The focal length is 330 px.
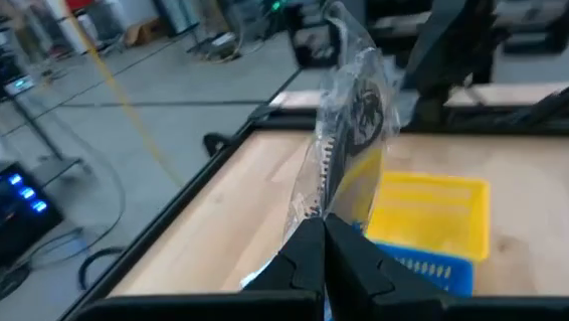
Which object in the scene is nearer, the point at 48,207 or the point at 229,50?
the point at 48,207

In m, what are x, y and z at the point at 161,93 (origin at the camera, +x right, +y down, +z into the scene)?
(-1.550, -0.848, 4.142)

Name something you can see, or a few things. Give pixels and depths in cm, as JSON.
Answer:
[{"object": "bagged puff", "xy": [353, 110], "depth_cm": 13.1}]

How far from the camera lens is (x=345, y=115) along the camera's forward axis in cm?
12.8

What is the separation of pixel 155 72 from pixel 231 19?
4.668 feet

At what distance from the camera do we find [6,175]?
2090mm

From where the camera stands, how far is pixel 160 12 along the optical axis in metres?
5.73

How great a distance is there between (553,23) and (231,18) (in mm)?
5098

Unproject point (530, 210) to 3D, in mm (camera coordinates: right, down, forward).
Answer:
(296, 60, 381)

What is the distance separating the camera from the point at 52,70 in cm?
595.5

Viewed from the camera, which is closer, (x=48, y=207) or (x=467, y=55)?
(x=467, y=55)

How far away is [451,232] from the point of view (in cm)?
38.1

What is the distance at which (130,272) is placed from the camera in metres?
0.47

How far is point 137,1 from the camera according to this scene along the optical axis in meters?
5.93

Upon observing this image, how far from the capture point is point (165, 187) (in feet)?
7.51

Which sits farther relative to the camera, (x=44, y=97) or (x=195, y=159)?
(x=44, y=97)

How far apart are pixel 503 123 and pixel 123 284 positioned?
0.61 m

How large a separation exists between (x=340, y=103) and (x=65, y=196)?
3028 millimetres
